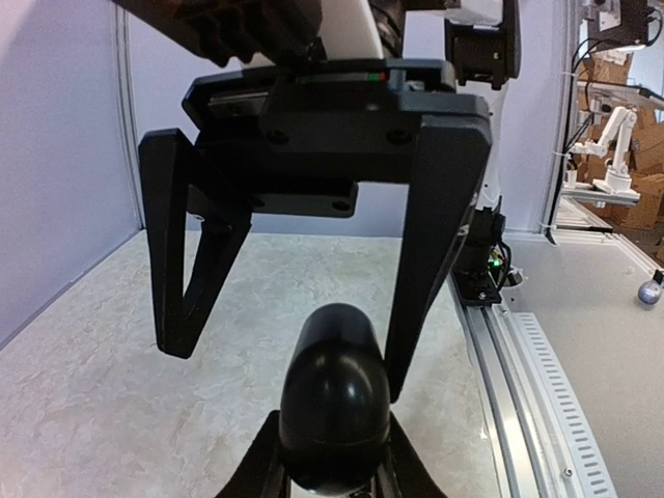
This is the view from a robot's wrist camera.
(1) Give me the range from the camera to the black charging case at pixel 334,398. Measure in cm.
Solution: 6.5 cm
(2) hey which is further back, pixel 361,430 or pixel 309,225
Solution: Pixel 309,225
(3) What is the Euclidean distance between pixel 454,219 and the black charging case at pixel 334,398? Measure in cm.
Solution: 5.1 cm
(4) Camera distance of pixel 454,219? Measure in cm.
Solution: 8.5 cm
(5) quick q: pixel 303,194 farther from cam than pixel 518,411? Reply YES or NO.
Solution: NO
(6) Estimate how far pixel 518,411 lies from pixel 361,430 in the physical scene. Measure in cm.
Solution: 36.8 cm
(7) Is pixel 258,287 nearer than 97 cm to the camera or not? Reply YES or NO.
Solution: YES
